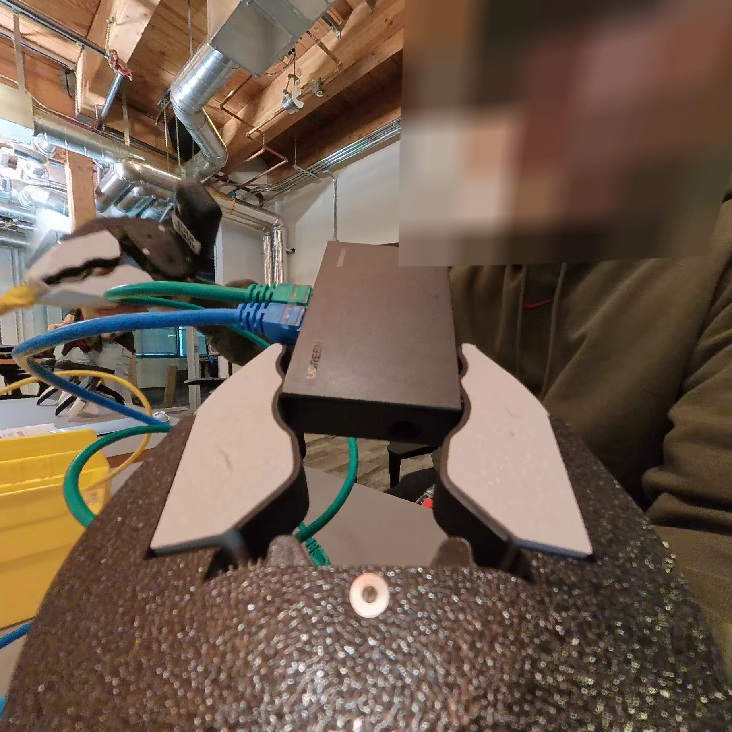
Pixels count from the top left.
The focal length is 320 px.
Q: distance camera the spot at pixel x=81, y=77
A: 284.8 cm
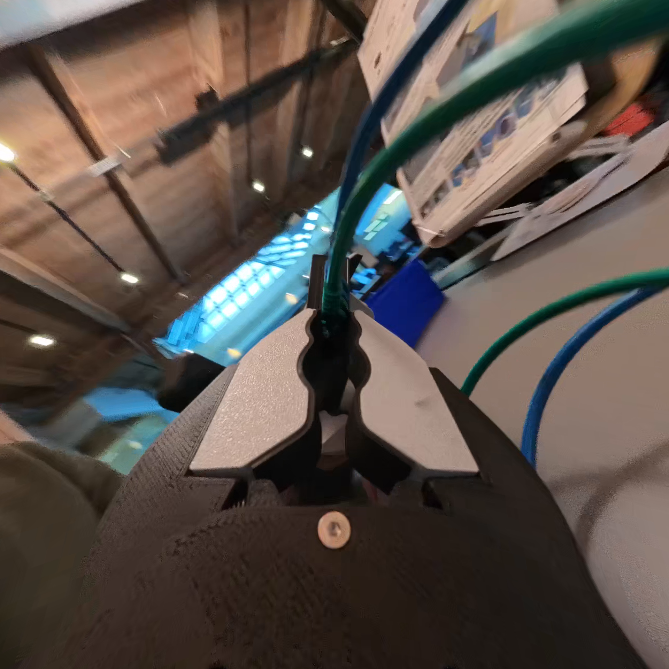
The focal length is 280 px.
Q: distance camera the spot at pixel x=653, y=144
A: 34.6 cm
